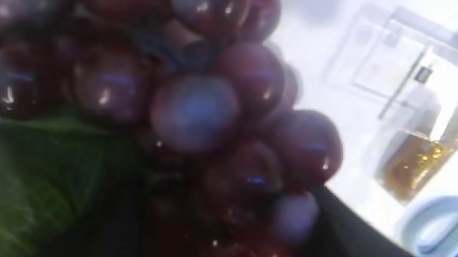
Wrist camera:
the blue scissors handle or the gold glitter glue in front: the gold glitter glue
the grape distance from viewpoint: 3 in
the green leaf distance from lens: 4 in
